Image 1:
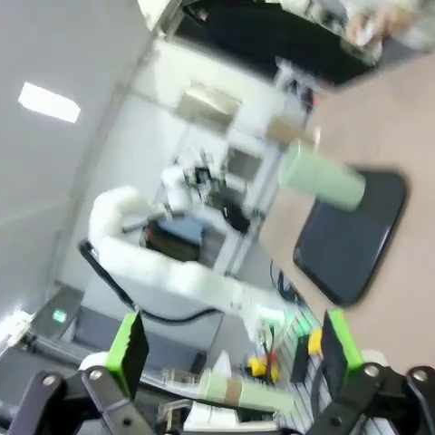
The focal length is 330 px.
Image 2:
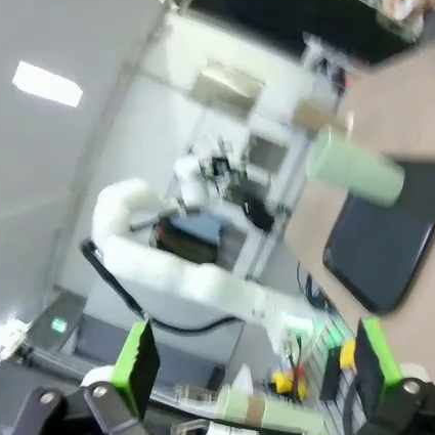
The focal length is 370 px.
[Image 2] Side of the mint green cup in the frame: right.
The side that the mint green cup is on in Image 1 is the right.
